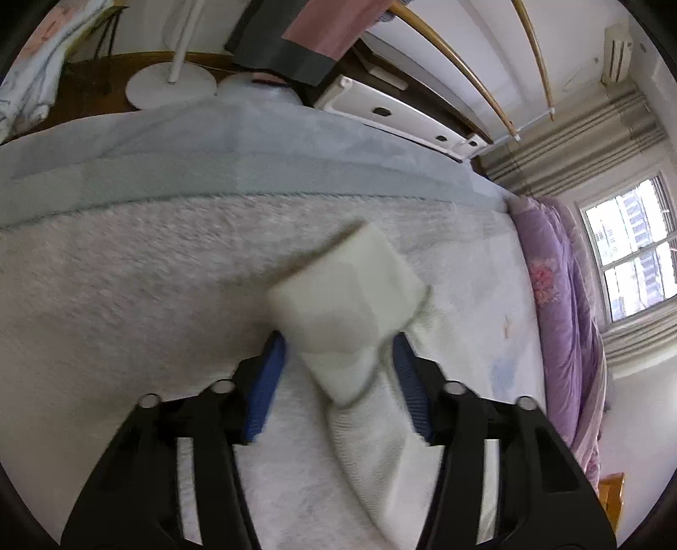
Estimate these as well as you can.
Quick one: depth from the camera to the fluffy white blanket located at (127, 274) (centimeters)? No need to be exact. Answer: Roughly 9 cm.
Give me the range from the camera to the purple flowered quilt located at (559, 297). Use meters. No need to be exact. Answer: Depth: 0.43 m.
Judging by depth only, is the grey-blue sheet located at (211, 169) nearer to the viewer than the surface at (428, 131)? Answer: Yes.
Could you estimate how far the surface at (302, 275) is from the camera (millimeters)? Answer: I'd say 139 mm.
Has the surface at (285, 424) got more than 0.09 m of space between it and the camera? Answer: Yes.
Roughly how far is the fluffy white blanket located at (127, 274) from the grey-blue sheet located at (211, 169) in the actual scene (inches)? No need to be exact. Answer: About 3 in, straight-line.
